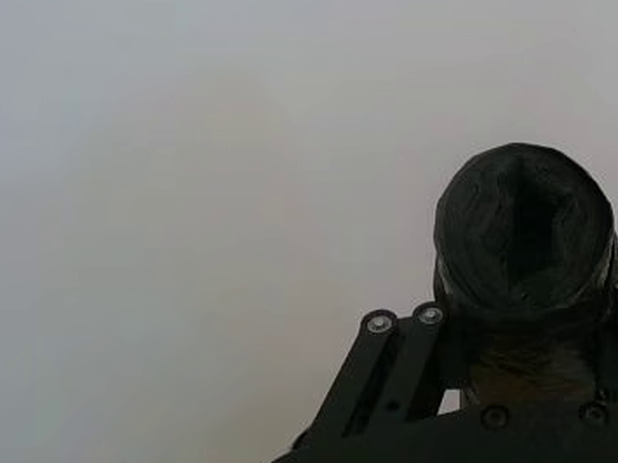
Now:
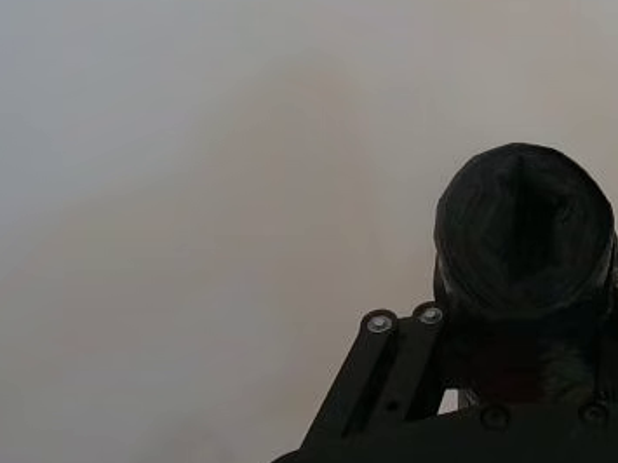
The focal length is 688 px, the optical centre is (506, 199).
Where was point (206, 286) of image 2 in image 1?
out of view
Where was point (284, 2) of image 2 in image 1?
out of view
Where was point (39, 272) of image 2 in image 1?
out of view
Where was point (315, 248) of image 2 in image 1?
out of view
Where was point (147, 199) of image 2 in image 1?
out of view
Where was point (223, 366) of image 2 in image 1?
out of view
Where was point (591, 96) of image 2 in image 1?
out of view
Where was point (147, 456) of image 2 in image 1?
out of view
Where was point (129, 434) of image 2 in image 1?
out of view
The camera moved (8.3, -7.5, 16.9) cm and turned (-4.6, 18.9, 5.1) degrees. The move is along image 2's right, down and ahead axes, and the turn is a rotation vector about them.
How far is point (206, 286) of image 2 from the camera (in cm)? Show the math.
Same point in image 1: out of view, so can't triangulate
Depth by eye ≈ 23.5 cm
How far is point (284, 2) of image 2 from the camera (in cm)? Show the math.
Same point in image 1: out of view, so can't triangulate
Depth by eye ≈ 21.5 cm
